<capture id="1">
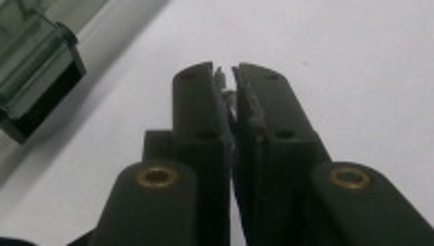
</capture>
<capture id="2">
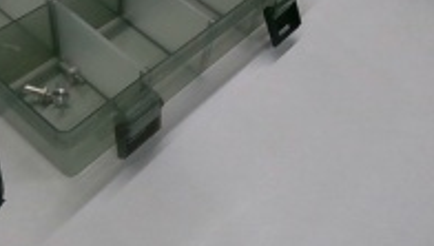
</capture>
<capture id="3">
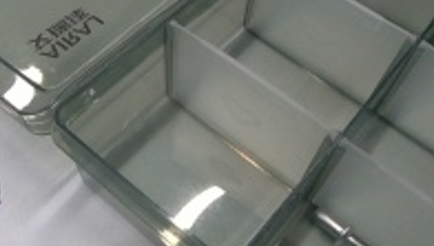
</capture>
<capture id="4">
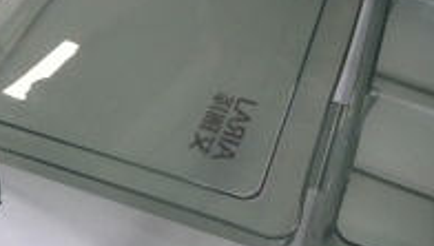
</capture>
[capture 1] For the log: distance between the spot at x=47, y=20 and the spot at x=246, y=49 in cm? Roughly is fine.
around 6 centimeters
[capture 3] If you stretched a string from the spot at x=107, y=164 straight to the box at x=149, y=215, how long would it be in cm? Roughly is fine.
around 2 centimeters
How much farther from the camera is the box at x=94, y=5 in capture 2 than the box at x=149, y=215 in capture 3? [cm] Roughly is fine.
14 centimeters
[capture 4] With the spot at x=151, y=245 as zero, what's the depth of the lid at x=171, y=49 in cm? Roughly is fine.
around 5 centimeters
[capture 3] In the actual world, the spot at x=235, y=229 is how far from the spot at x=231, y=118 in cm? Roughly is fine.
around 4 centimeters
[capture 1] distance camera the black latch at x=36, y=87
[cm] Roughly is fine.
around 11 centimeters
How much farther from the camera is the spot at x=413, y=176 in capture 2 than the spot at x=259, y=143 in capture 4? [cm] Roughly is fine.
8 centimeters
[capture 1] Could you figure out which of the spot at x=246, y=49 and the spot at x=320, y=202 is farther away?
the spot at x=246, y=49
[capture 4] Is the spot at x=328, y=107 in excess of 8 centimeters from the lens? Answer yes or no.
yes
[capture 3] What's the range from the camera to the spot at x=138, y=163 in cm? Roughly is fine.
around 17 centimeters
